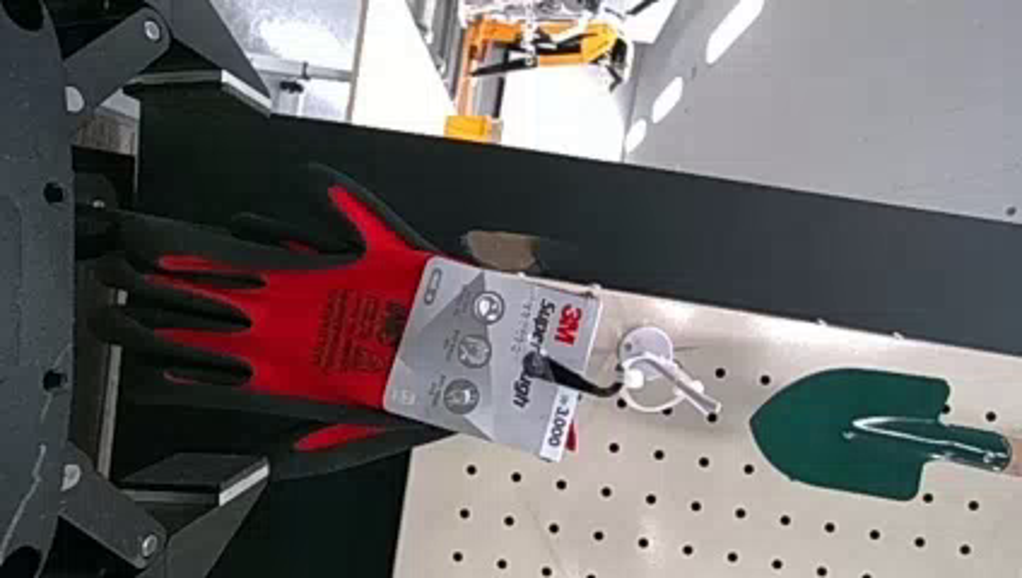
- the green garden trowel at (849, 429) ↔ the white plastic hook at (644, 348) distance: 4.6 inches
